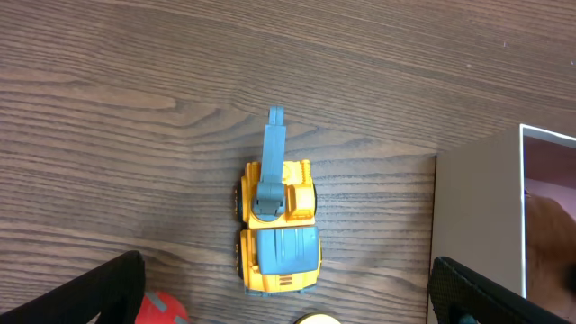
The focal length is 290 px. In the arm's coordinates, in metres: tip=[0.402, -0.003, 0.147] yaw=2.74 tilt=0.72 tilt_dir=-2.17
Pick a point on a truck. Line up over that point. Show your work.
Truck: at (274, 216)
Going straight down, the gripper lands at: (261, 252)
Error right in the image ~ 0.008 m
Error up in the image ~ 0.023 m
Image right, in the arm's axes = (cos(yaw), sin(yaw)) = (cos(2.74), sin(2.74)) = (-0.920, 0.391)
Image up, in the arm's axes = (-sin(yaw), cos(yaw)) = (-0.391, -0.920)
Move = error right * image right + error up * image up = 0.008 * (-0.920, 0.391) + 0.023 * (-0.391, -0.920) = (-0.016, -0.018) m
Goal = tip + move = (0.402, -0.003) + (-0.016, -0.018) = (0.386, -0.021) m
Distance to move = sqrt((-0.016)**2 + (-0.018)**2) = 0.024 m
Lined up before the move (within 0.02 m)? 0.024 >= 0.02, so no
